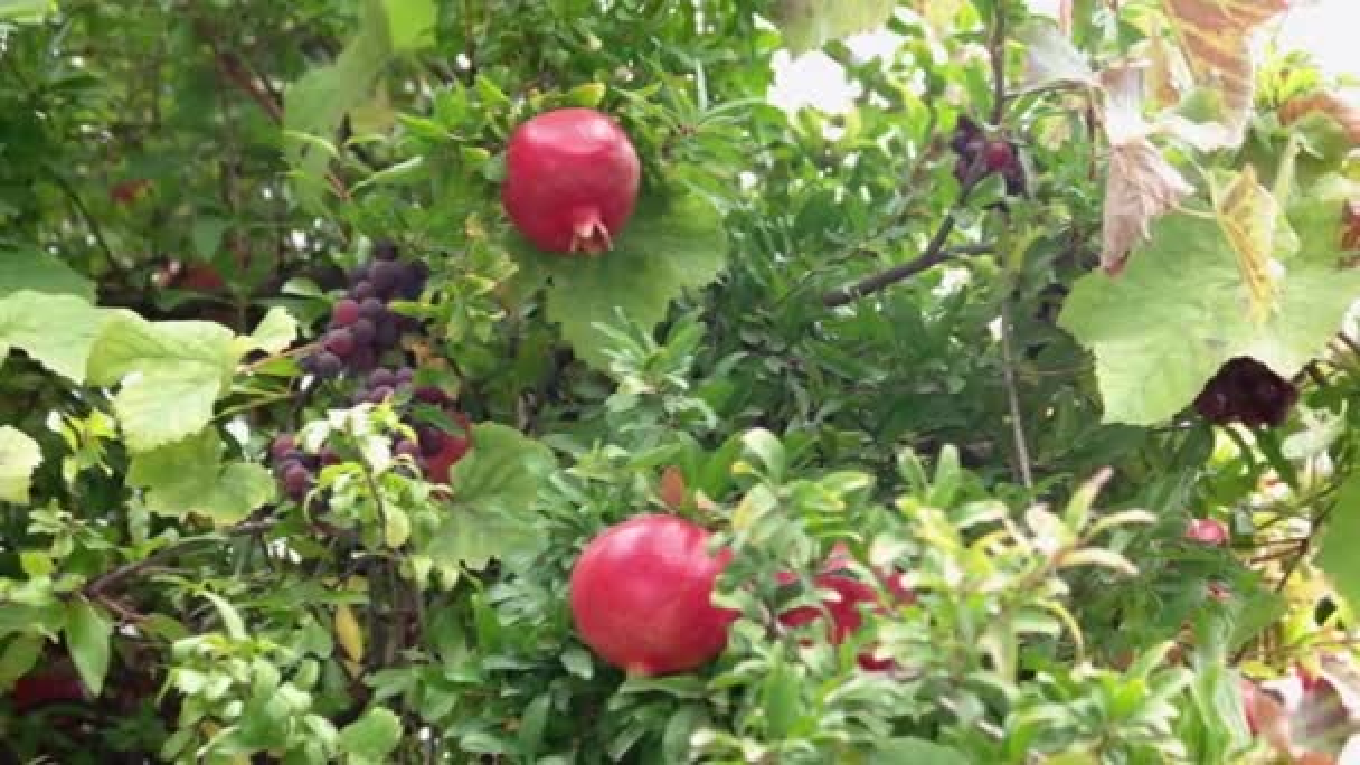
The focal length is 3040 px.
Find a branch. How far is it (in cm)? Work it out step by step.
Pixel: (907, 269)
Opposite edges: (822, 303), (989, 242)
Size in pixels = √((989 − 822)² + (303 − 242)²) = 178 px
True size ≈ 11.0 cm
Depth = focal length × true size ÷ size in pixels = 3040 × 11.0 ÷ 178 = 187.9 cm
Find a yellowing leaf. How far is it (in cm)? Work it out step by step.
Pixel: (1251, 240)
Opposite edges: (1240, 173), (1267, 318)
Size in pixels = √((1267 − 1240)² + (318 − 173)²) = 147 px
True size ≈ 8.1 cm
Depth = focal length × true size ÷ size in pixels = 3040 × 8.1 ÷ 147 = 167.5 cm
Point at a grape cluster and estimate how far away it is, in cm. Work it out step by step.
Pixel: (412, 412)
Opposite edges: (274, 464), (464, 414)
Size in pixels = √((464 − 274)² + (464 − 414)²) = 196 px
True size ≈ 11.7 cm
Depth = focal length × true size ÷ size in pixels = 3040 × 11.7 ÷ 196 = 181.5 cm
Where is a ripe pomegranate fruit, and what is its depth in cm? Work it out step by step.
Pixel: (649, 596)
Opposite edges: (611, 526), (692, 667)
Size in pixels = √((692 − 611)² + (667 − 526)²) = 163 px
True size ≈ 8.2 cm
Depth = focal length × true size ÷ size in pixels = 3040 × 8.2 ÷ 163 = 152.9 cm
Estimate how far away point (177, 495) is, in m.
1.798
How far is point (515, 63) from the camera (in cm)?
190.6
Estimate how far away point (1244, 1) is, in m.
1.817
